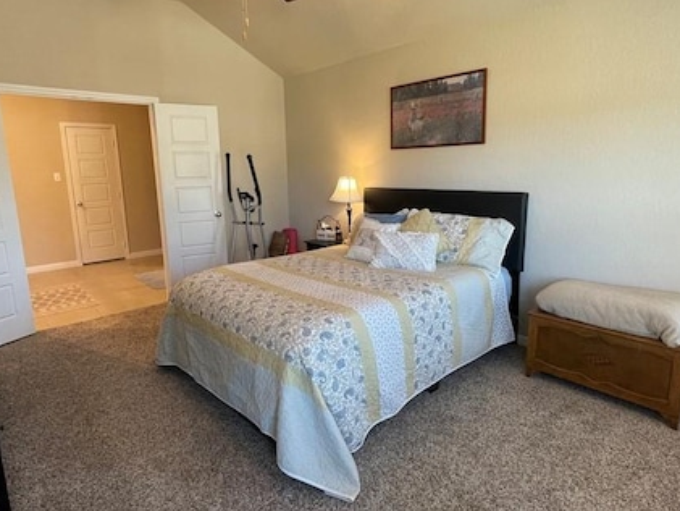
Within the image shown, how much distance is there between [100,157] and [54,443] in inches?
199

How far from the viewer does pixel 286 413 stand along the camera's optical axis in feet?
6.09

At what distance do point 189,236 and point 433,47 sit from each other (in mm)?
3007

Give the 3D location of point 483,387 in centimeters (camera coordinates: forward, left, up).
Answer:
(272, -91, -83)

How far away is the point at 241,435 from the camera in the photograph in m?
2.27

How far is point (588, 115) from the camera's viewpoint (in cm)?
276

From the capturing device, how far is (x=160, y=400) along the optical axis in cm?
260

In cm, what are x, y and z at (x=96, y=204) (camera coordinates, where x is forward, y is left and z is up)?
(619, 356, 75)

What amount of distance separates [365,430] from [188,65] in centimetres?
402

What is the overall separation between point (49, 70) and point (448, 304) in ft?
12.4

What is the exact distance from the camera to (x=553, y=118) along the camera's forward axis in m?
2.92

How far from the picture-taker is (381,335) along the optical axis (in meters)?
2.13

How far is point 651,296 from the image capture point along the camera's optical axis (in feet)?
7.80

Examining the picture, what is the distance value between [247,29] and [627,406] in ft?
14.8

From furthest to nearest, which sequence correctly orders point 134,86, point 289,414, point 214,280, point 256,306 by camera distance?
point 134,86 > point 214,280 > point 256,306 > point 289,414

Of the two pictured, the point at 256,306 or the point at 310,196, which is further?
the point at 310,196

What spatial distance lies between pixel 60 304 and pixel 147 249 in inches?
96.7

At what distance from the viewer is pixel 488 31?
3.15 meters

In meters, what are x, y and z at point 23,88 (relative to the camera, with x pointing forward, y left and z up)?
(3.48, 2.62, 1.39)

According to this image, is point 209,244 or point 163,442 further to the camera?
point 209,244

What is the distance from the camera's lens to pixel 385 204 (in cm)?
404

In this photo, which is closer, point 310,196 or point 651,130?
point 651,130

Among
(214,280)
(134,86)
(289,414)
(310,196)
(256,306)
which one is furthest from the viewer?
(310,196)
